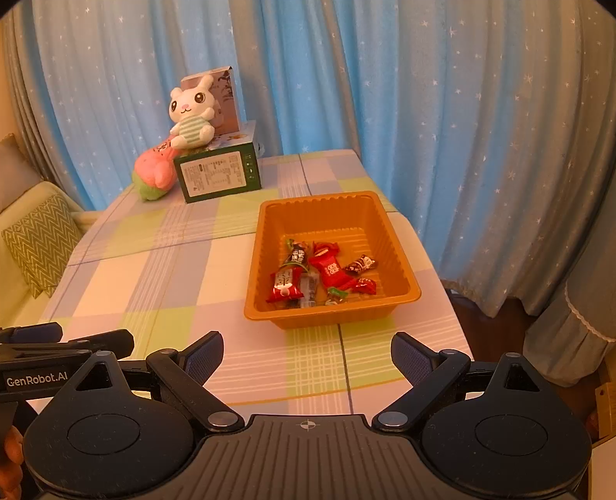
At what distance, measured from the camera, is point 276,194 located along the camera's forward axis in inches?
27.02

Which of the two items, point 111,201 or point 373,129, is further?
point 111,201

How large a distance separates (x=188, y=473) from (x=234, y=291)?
1.415 feet

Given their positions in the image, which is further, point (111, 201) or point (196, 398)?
point (111, 201)

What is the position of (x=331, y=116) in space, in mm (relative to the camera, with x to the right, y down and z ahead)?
(77, -440, 886)

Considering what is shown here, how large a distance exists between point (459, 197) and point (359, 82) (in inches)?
22.22

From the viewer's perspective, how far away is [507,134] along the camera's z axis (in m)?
0.766

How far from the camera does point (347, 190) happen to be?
671 mm

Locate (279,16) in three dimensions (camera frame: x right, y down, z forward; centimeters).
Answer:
(-8.4, -71.8, 67.8)

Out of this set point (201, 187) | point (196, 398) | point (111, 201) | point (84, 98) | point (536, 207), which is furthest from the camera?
point (111, 201)

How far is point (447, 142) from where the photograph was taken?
2.777 ft

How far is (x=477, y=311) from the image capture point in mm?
1228

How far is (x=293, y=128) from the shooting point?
3.105 ft

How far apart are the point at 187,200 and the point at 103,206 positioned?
1.028 meters

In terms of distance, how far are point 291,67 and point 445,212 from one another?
0.767m

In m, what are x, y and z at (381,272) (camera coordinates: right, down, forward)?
(0.113, 0.034, 0.442)

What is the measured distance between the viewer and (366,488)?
3.6 centimetres

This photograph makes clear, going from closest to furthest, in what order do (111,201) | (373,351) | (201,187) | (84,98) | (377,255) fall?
(373,351)
(377,255)
(201,187)
(84,98)
(111,201)

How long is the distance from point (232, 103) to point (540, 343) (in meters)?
1.476

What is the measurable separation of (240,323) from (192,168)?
0.433m

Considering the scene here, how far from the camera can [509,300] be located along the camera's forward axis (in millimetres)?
1233

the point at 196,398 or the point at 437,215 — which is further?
the point at 437,215

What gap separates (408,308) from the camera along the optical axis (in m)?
0.395
